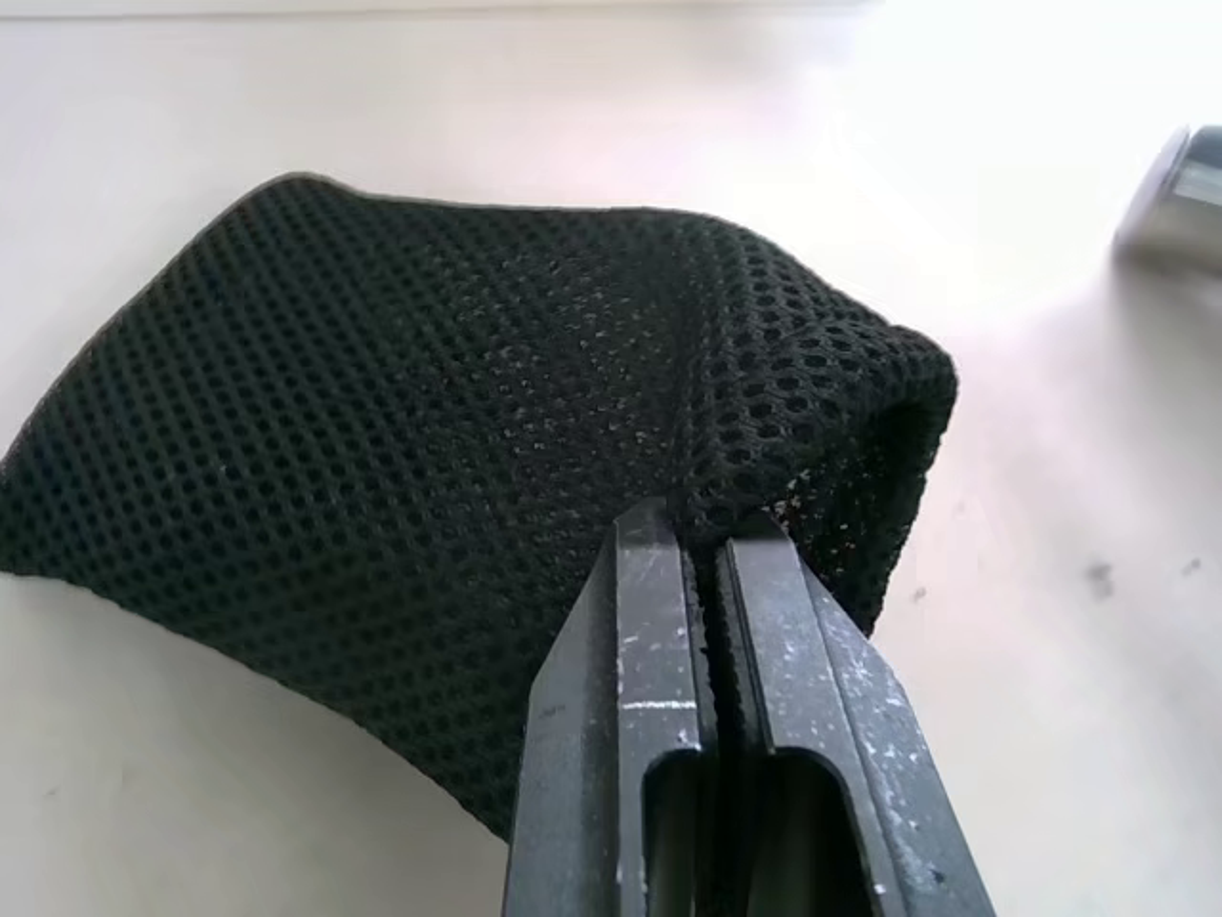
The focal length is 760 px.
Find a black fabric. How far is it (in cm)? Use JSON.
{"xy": [350, 449], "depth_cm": 10.8}
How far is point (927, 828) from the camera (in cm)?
5.3
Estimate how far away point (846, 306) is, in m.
0.098
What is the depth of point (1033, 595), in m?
0.168
